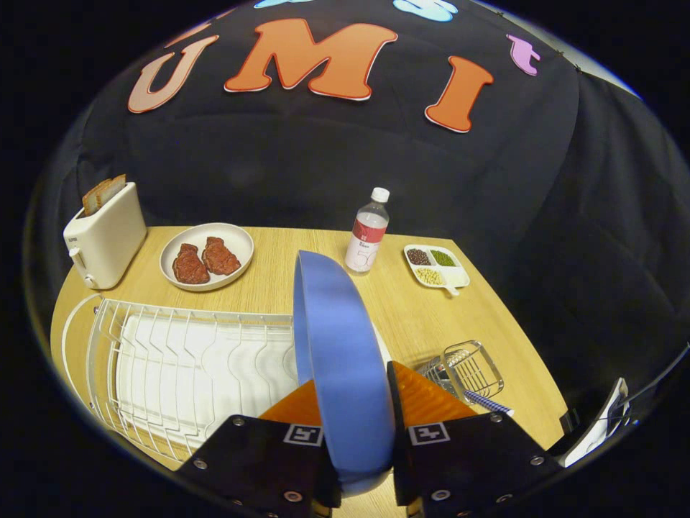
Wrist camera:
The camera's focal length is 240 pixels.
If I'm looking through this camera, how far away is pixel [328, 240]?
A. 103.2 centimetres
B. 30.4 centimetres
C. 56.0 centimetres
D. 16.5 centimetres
C

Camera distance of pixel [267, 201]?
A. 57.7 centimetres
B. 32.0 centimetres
A

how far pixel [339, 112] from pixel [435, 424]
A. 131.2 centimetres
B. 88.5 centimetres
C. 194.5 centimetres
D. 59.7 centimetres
D

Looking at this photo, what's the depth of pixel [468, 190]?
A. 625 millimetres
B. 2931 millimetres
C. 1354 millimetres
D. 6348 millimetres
A

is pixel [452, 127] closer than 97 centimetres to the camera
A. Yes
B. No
A

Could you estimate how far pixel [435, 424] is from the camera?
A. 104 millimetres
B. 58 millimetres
B

